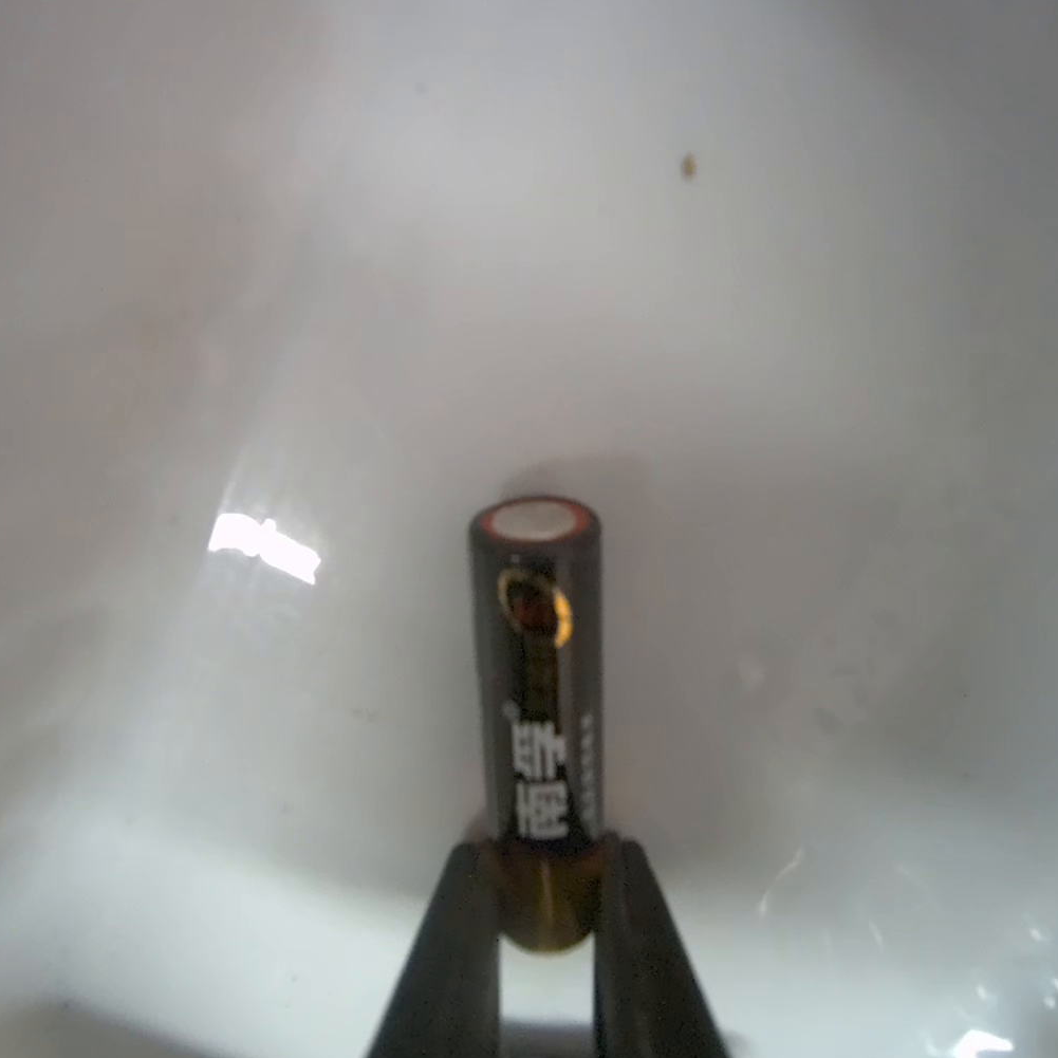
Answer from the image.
1. what length is the black-and-green battery
[A] 10 cm
[B] 5 cm
[C] 19 cm
B
2. Along the viewing direction, how far away is the black-and-green battery?
[A] 2 cm
[B] 3 cm
[C] 7 cm
C
